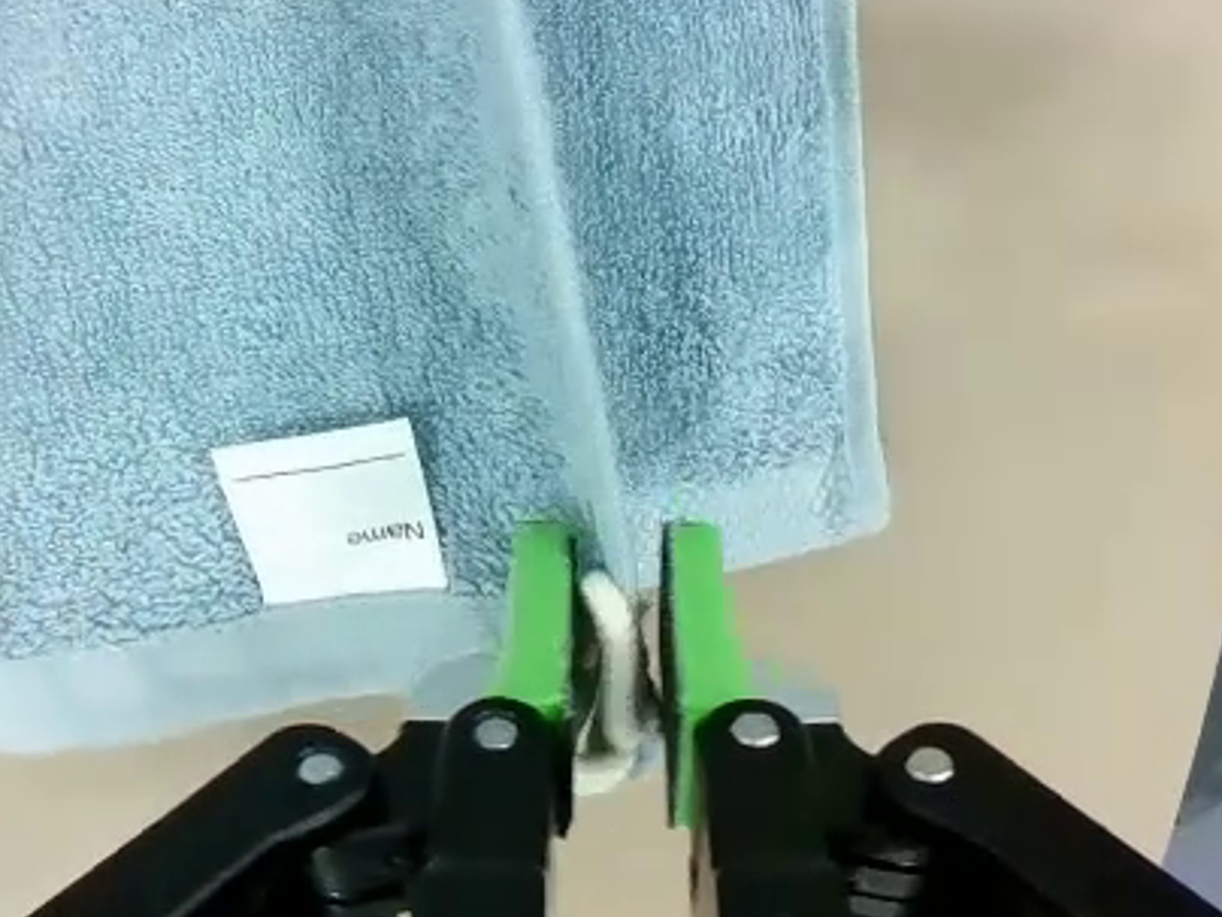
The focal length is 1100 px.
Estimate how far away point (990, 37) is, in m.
0.179
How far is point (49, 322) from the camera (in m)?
0.168
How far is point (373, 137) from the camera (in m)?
0.168
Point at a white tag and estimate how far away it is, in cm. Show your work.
Location: (331, 506)
Opposite edges: (239, 533), (428, 502)
Apparent size = √((428 − 239)² + (533 − 502)²) = 192 px
Actual size ≈ 3.4 cm
Distance from the camera = focal length × actual size / apparent size = 1100 × 3.4 / 192 = 19.5 cm
